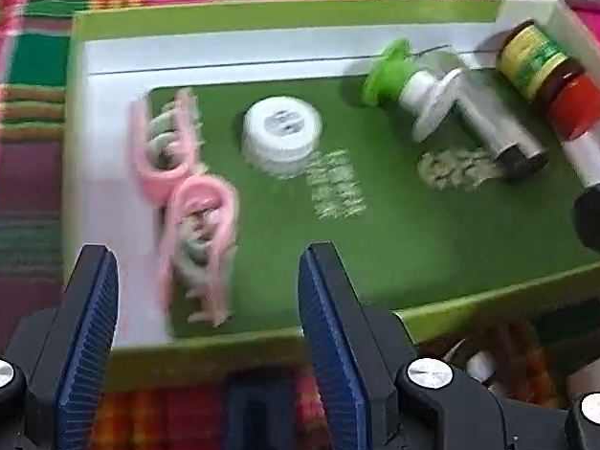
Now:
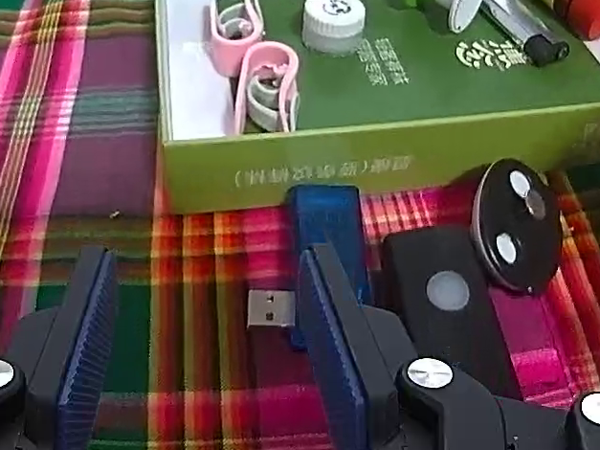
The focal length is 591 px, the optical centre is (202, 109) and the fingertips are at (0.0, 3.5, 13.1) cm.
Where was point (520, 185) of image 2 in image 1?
[479, 370]
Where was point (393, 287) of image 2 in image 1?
out of view
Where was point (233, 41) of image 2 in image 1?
[161, 173]
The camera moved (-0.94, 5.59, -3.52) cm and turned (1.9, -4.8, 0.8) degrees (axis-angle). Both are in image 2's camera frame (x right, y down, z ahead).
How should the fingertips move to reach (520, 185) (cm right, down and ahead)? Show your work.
Same point in image 1: (479, 370)
Lens distortion: too large to triangulate
Estimated depth ≈ 17.5 cm
Right of the camera ≈ 10.5 cm
Down from the camera ≈ 2.5 cm
Offset = (right, down, depth) − fingertips = (10.5, 2.5, 17.5) − (0.0, 3.5, 13.1) = (10.5, -1.0, 4.4) cm
Between the fingers? no
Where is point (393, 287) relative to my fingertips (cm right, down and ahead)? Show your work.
Same point in image 1: out of view, so can't triangulate
Estimated depth ≈ 15.3 cm
Right of the camera ≈ 5.3 cm
Down from the camera ≈ 4.9 cm
Offset = (right, down, depth) − fingertips = (5.3, 4.9, 15.3) − (0.0, 3.5, 13.1) = (5.3, 1.4, 2.2) cm
Between the fingers? no
